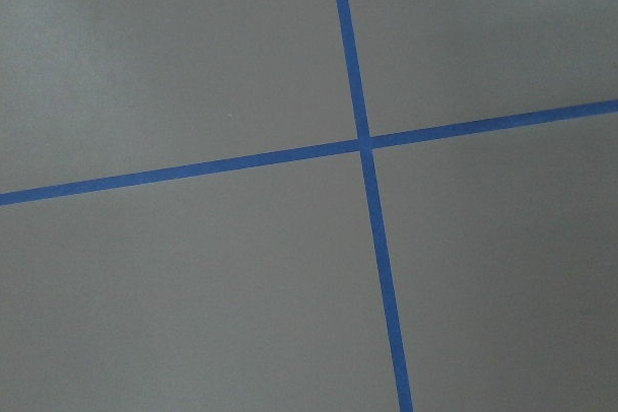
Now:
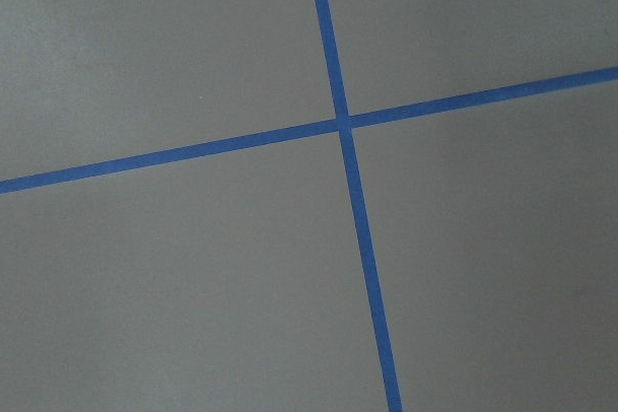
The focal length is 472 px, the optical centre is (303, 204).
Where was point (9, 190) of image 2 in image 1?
[43, 197]
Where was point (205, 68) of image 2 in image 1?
[235, 87]
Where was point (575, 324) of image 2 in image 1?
[582, 342]
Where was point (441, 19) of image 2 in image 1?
[460, 49]
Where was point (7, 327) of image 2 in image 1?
[35, 328]
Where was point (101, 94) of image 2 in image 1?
[136, 109]
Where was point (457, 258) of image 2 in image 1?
[470, 275]
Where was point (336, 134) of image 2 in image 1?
[357, 153]
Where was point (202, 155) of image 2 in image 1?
[229, 170]
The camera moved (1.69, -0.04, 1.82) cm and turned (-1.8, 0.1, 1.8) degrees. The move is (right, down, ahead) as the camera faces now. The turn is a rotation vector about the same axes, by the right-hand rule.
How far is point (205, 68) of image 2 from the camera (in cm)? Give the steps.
Same point in image 1: (235, 87)
Lens distortion: small
With the camera's turn undone = (235, 87) rotated by (1.8, -0.1, -1.8) degrees = (230, 73)
Parallax in x = 230 - 205 = 25 px
Pixels from centre = 230 - 303 = -73 px
Depth = (focal length * move right - pixels from centre * move ahead) / parallax = (472 * 1.69 - (-73) * 1.82) / 25 = (797.68 - (-132.86)) / 25 = 930.54 / 25 = 37.2 cm
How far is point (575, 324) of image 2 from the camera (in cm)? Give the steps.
Same point in image 1: (582, 342)
Lens distortion: small
With the camera's turn undone = (582, 342) rotated by (1.8, -0.1, -1.8) degrees = (582, 317)
Parallax in x = 582 - 575 = 7 px, too small to triangulate
Depth by eye ~ 34.2 cm
